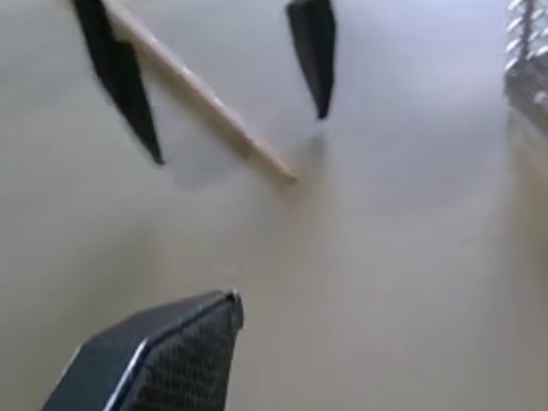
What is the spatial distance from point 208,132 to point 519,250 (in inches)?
5.94

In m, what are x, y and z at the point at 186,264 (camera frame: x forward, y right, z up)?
(0.313, -0.033, -0.023)

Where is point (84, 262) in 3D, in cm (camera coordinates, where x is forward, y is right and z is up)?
(32.2, -7.3, -2.3)

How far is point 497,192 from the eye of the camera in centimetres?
31.8

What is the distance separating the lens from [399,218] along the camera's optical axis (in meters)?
0.32

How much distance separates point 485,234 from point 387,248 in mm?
39

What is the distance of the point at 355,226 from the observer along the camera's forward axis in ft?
1.03

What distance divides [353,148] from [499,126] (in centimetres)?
6.6

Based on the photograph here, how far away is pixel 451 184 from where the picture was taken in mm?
325

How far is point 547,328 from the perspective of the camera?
0.27m

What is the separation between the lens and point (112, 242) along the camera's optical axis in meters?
0.33

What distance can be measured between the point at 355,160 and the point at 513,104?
78 millimetres

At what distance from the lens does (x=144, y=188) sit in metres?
0.35

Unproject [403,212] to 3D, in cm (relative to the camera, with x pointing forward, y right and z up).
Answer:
(31.7, 5.3, -0.3)

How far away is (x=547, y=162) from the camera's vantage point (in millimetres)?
326

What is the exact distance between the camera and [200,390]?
0.283 ft

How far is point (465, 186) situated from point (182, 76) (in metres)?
0.15
